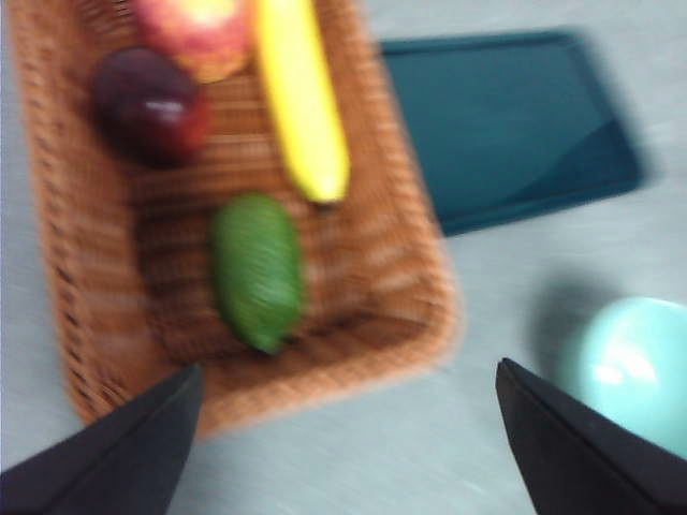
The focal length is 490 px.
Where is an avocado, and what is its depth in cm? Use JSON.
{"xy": [254, 270], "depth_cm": 25.4}
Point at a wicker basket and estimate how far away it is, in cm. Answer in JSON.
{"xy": [64, 321], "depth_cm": 22.1}
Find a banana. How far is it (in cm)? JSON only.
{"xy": [301, 102], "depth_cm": 30.0}
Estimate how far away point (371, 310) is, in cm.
31.0
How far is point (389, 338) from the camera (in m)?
0.273
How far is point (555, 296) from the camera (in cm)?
36.5
